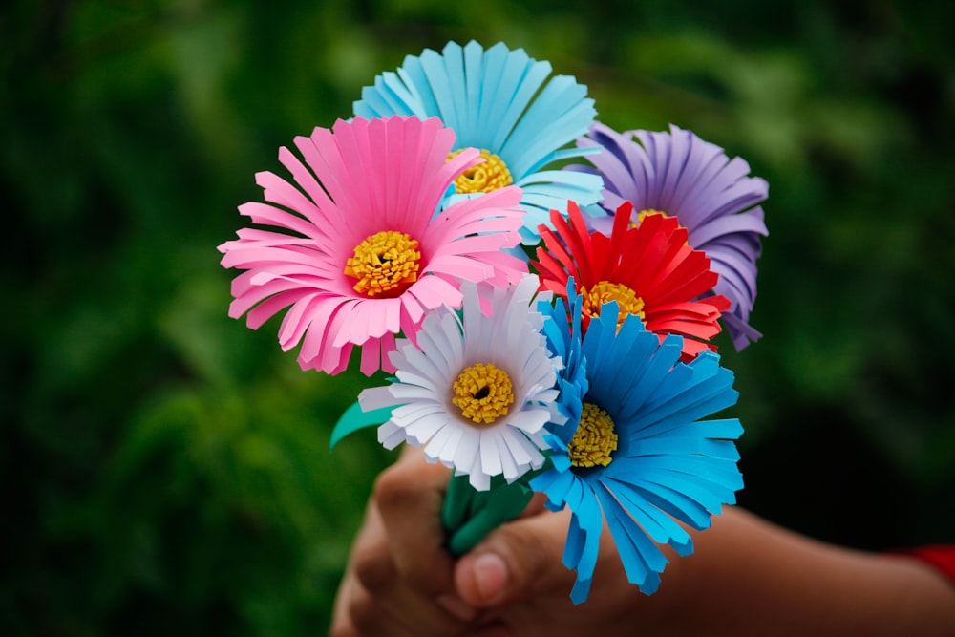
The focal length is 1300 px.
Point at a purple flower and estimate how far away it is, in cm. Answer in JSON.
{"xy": [692, 203], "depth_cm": 44.5}
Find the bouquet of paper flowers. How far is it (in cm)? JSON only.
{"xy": [518, 298], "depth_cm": 37.9}
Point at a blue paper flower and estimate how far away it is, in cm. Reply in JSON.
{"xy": [640, 448], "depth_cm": 39.1}
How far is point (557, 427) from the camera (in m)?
0.382
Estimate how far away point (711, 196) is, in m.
0.443
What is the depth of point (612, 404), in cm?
39.7
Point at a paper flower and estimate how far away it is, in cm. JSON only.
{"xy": [368, 240], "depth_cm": 40.5}
